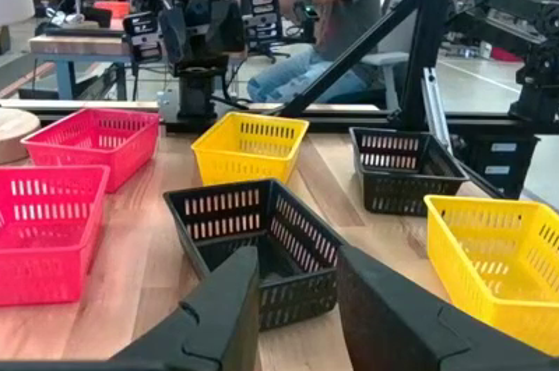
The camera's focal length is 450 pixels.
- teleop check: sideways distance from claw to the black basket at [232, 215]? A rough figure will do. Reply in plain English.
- 4 cm left.
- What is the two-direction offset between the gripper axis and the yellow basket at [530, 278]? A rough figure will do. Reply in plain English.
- Move 23 cm right and 16 cm down.
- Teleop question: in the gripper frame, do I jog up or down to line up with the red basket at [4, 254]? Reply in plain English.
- Shift down.
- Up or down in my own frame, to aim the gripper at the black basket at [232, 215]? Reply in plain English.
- Go down.
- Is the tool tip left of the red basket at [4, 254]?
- No.
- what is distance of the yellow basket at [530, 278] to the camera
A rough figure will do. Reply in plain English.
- I'd say 41 cm.
